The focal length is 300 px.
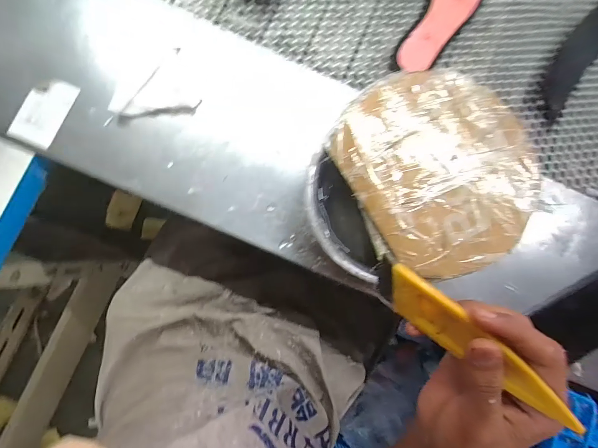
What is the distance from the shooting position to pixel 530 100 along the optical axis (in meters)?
0.438

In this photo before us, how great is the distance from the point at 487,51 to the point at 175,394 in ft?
2.076

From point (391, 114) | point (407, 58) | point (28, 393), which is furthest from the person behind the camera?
point (28, 393)

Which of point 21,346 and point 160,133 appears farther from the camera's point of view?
point 21,346

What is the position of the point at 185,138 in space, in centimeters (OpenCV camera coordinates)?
(-14.2, -10.8, 37.7)

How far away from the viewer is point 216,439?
0.862ft

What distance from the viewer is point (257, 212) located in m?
0.373

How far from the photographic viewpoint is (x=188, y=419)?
11.80 inches

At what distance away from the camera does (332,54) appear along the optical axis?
43.3cm

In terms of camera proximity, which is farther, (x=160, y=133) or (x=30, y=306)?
(x=30, y=306)

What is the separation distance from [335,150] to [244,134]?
0.133 m

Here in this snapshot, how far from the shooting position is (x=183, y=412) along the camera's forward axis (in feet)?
1.019

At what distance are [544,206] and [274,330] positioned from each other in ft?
1.357

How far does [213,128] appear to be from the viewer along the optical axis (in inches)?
15.13

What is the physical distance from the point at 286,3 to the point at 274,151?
0.228 metres

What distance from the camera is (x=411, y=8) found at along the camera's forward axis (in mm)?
449

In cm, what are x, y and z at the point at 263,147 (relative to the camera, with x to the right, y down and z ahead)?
(-4.6, -10.0, 38.8)

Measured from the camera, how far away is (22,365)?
1001mm

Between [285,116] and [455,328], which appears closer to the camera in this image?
[455,328]

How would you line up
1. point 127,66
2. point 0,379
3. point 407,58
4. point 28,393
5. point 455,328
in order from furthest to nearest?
point 0,379 → point 28,393 → point 407,58 → point 127,66 → point 455,328

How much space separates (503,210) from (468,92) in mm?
135

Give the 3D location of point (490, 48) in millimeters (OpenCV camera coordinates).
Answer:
(286, -264, 450)

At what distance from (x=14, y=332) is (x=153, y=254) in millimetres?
929
